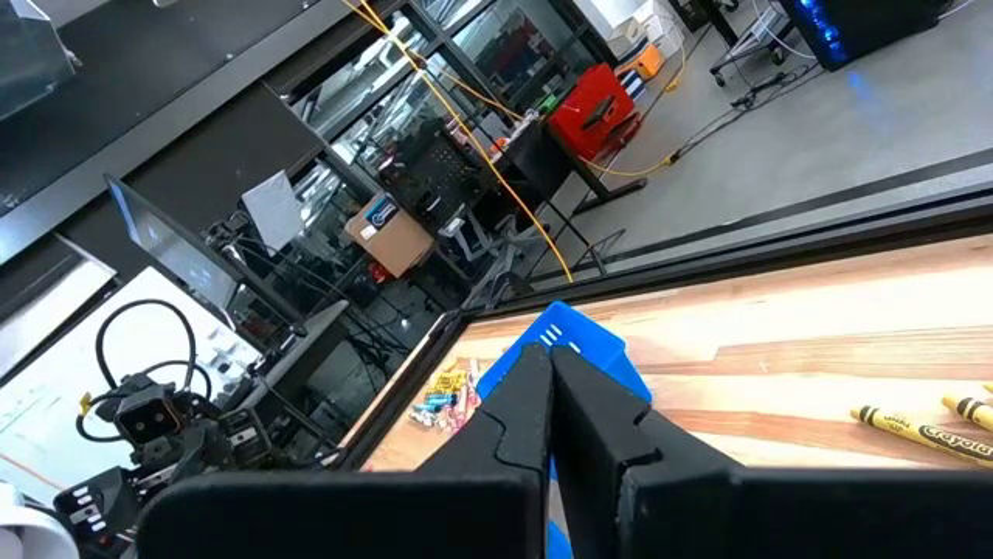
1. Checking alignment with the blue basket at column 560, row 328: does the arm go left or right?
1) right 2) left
1) right
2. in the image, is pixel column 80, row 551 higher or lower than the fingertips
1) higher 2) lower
2) lower
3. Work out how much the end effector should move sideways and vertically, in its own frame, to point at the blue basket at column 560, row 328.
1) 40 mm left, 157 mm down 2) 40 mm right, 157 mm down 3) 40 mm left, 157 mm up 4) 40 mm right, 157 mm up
2) 40 mm right, 157 mm down
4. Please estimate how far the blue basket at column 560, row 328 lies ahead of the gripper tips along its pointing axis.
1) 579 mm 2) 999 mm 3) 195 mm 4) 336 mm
4) 336 mm
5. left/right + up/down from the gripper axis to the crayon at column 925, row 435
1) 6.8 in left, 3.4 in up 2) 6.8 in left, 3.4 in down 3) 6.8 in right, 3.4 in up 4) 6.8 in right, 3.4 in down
4) 6.8 in right, 3.4 in down
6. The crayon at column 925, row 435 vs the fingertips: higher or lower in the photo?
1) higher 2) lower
2) lower
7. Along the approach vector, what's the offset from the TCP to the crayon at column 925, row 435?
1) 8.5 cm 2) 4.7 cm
1) 8.5 cm
